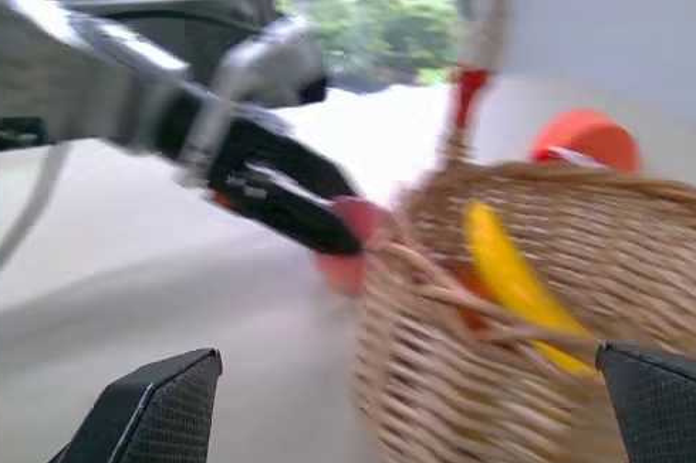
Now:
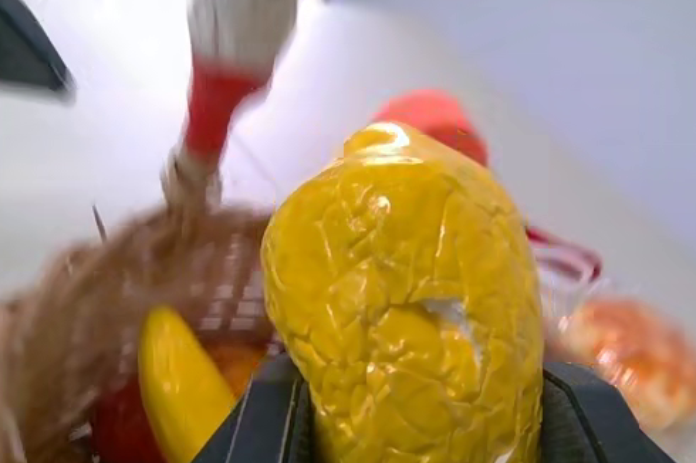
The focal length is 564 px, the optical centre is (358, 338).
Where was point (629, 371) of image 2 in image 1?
out of view
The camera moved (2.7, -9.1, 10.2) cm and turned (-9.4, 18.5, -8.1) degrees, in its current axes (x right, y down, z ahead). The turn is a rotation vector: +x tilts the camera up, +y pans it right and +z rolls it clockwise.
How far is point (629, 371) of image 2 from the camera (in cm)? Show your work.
Match in image 1: out of view, so can't triangulate
Depth by eye ≈ 33.5 cm
